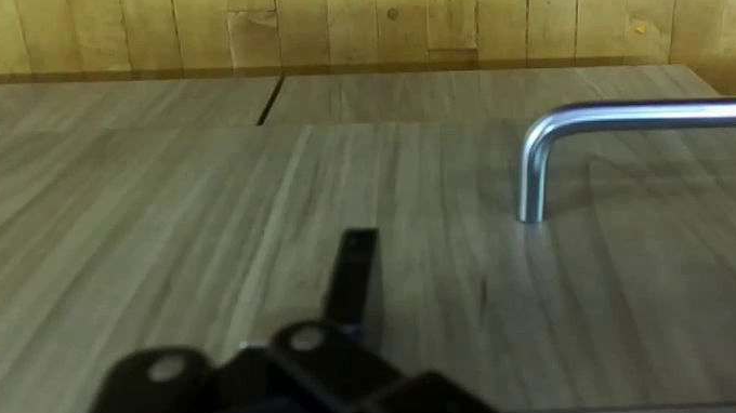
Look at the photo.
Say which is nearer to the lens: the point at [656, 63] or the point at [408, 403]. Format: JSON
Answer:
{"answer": "point at [408, 403]"}
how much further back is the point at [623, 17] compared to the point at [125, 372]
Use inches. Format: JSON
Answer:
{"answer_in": 29.6}
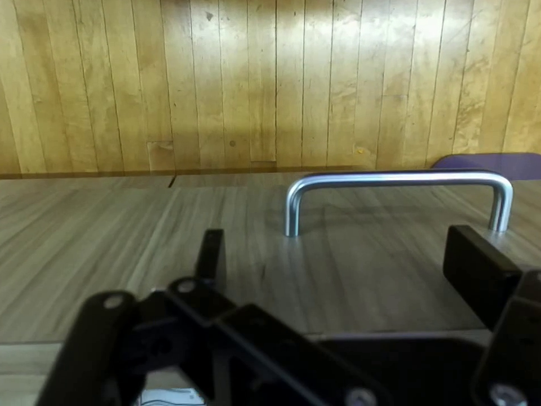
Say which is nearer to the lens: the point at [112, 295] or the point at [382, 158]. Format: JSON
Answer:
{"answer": "point at [112, 295]"}
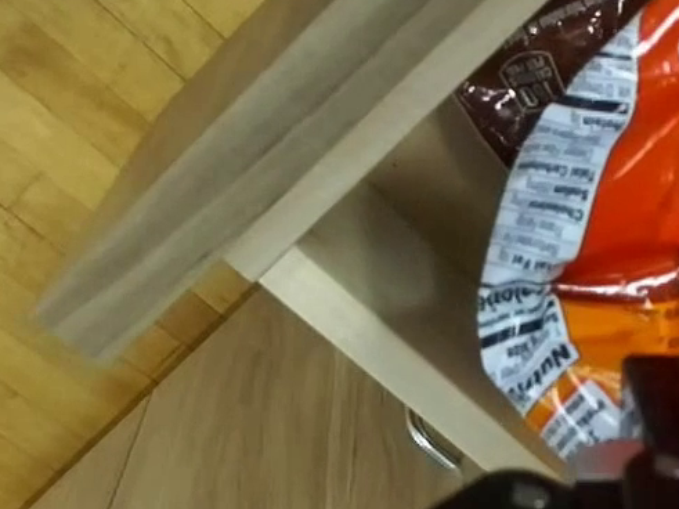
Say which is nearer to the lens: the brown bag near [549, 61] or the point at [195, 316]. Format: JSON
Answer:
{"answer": "brown bag near [549, 61]"}
